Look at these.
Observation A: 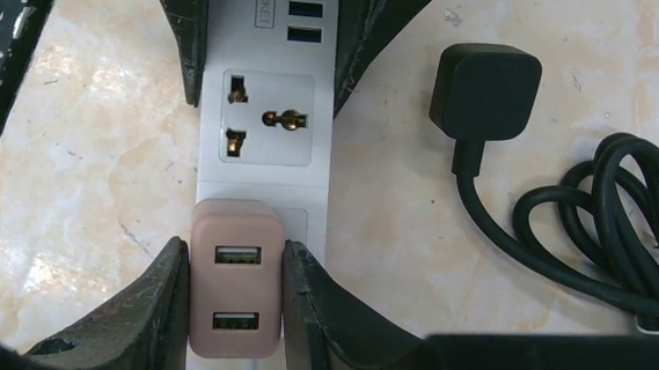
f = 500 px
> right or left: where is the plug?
right
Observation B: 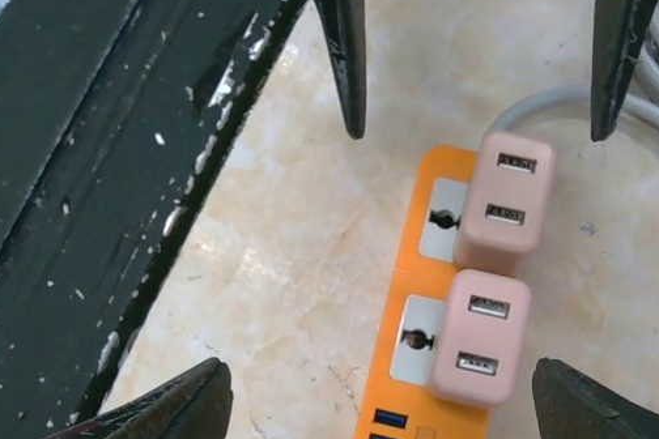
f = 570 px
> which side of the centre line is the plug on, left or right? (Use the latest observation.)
right
